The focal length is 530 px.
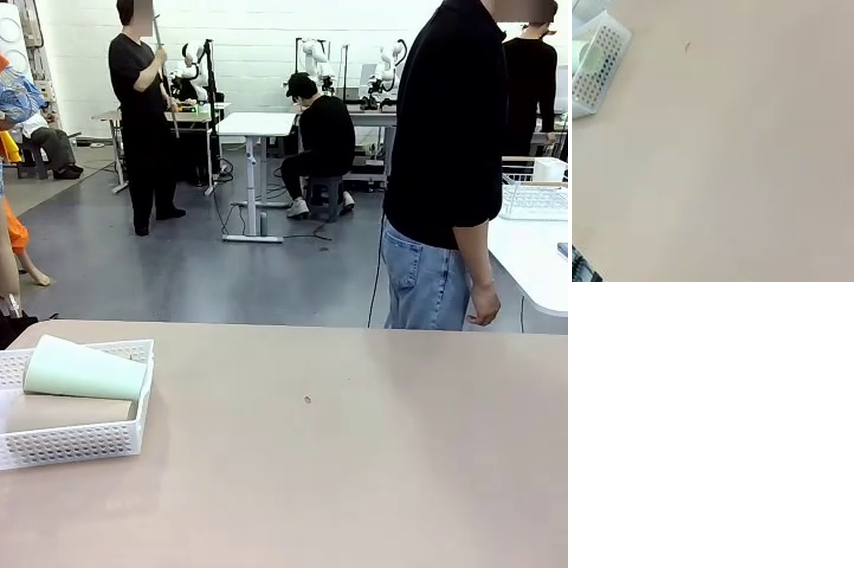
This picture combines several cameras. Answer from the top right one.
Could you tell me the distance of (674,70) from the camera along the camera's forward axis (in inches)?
32.13

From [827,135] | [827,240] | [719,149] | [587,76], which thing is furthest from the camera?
[587,76]

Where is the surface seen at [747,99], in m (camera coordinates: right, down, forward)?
(0.041, -0.048, 0.617)

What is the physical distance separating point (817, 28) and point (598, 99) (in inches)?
22.21

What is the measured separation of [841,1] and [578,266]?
0.76 metres

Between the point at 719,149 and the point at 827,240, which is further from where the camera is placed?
the point at 719,149

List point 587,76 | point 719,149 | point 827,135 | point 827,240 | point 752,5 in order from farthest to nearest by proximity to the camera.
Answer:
point 587,76
point 752,5
point 719,149
point 827,135
point 827,240

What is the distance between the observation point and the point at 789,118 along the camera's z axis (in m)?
0.54

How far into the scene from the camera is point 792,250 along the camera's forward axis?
0.45 metres

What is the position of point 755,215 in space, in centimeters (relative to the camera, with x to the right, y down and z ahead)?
(4.2, 7.1, 50.5)

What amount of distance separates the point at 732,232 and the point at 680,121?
23.8 cm

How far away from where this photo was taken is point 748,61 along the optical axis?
651 millimetres

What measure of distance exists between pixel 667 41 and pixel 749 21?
23.6 centimetres

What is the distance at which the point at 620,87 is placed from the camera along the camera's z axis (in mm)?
966

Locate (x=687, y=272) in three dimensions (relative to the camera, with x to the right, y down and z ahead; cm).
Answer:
(-2.4, 13.7, 54.1)

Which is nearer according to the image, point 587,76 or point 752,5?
point 752,5

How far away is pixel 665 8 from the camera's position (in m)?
0.98

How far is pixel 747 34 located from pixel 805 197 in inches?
11.57

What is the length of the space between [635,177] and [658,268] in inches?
7.39

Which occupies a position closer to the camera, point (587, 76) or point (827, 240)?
point (827, 240)

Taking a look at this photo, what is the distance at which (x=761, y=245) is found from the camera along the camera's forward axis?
480mm

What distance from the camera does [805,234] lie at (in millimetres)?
444

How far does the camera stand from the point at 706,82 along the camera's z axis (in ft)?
2.35
